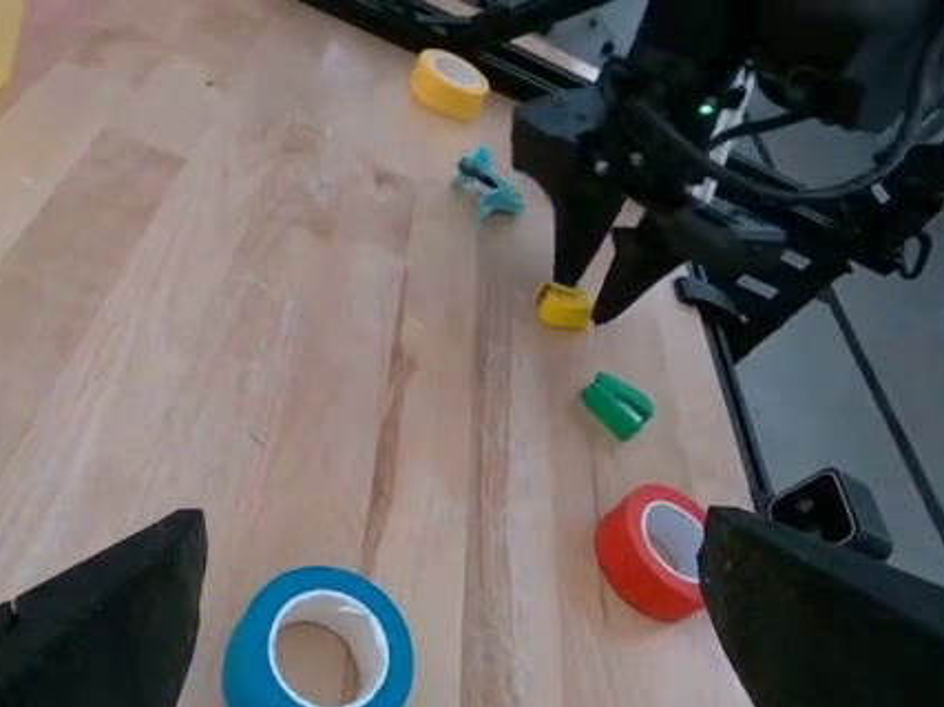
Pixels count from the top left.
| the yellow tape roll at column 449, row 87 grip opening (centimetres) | 5.9 |
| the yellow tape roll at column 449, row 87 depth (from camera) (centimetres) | 55.4 |
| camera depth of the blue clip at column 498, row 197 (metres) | 0.494 |
